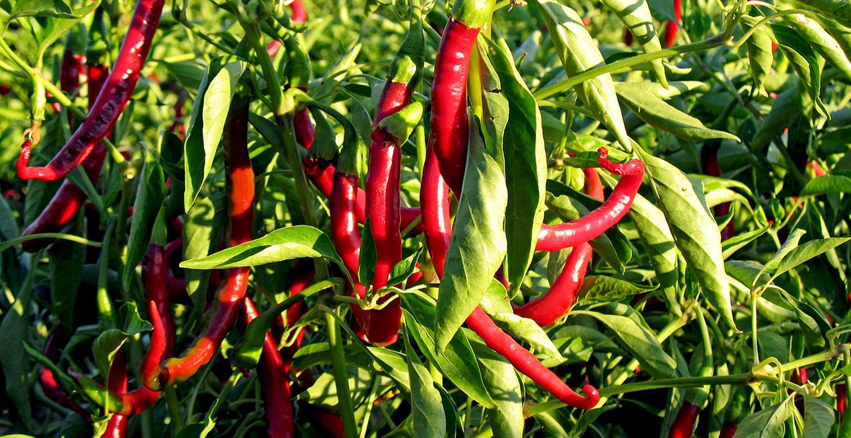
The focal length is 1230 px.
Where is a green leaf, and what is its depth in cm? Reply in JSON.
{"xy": [521, 164], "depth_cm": 49.3}
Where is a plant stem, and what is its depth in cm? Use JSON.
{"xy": [626, 64], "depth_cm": 51.5}
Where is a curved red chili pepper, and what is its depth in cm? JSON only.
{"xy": [235, 237], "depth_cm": 62.5}
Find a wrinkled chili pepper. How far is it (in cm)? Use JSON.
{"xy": [388, 180], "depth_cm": 55.2}
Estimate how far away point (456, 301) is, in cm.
45.7
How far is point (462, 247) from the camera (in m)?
0.457
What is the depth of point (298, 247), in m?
0.530
